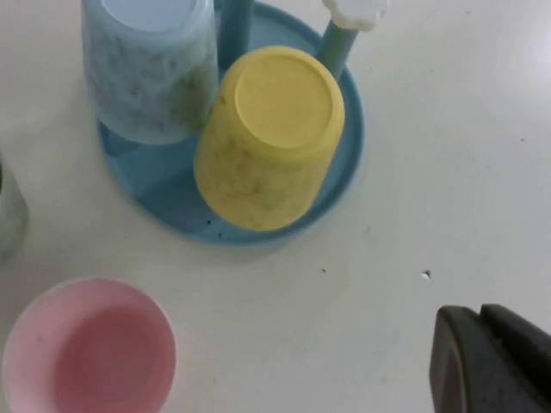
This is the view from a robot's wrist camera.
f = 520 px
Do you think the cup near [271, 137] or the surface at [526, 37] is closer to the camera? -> cup near [271, 137]
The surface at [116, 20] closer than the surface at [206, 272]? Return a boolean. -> True
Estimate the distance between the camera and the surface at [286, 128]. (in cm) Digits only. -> 24.3
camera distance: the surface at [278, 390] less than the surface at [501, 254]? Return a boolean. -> True
